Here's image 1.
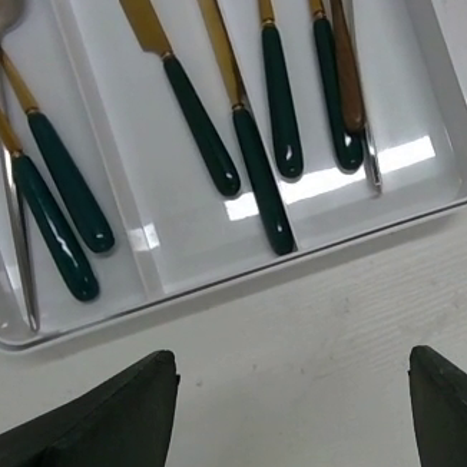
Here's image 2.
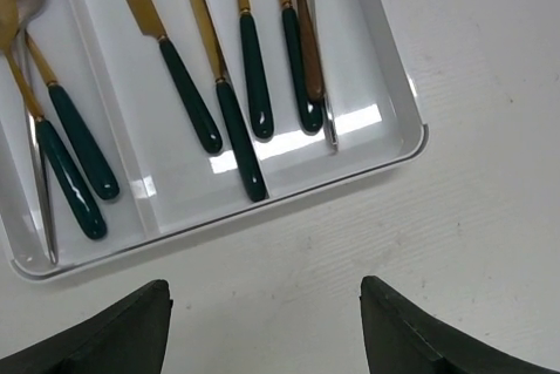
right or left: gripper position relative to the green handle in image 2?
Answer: right
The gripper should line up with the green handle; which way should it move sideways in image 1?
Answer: left
